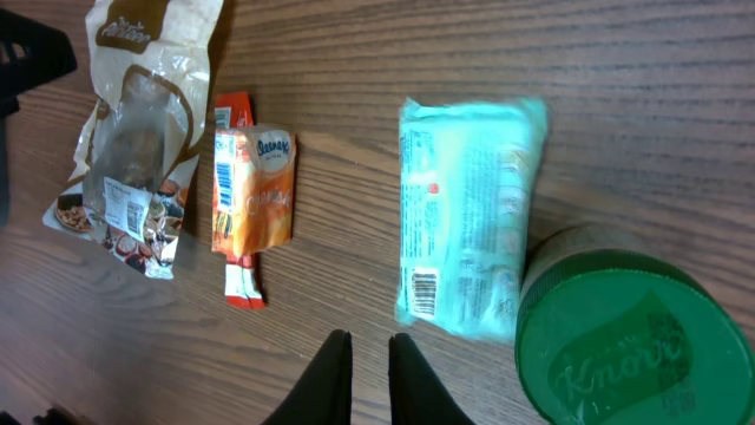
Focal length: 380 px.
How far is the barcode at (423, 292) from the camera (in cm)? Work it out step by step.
Physical span ≈ 2.6 cm
Endpoints: (422, 316), (425, 269)
Span in pixels = √((425 - 422)² + (316 - 269)²) = 47 px
Depth = focal length · physical span / span in pixels = 380 · 2.6 / 47 = 21.0 cm
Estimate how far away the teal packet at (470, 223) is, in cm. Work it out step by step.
Physical span ≈ 12.1 cm
Endpoints: (468, 337), (474, 103)
Span in pixels = √((474 - 468)² + (337 - 103)²) = 234 px
Depth = focal length · physical span / span in pixels = 380 · 12.1 / 234 = 19.6 cm
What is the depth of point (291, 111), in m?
0.259
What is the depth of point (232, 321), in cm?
30.7
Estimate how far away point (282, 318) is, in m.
0.285
